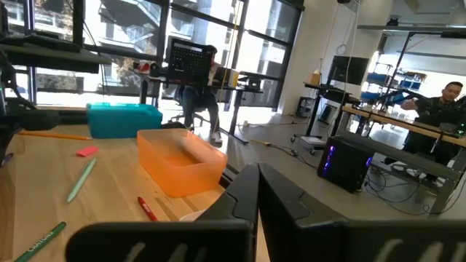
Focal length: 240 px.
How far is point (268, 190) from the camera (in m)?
0.082
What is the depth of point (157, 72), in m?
2.474
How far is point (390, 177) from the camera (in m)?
3.146
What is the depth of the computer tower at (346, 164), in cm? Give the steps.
True size: about 50.1 cm
Endpoints: (323, 155), (366, 173)
Apparent size = sqrt((366 - 323)^2 + (173 - 155)^2) = 47 px
Distance from the camera = focal length * true size / apparent size = 240 * 50.1 / 47 = 255.8 cm
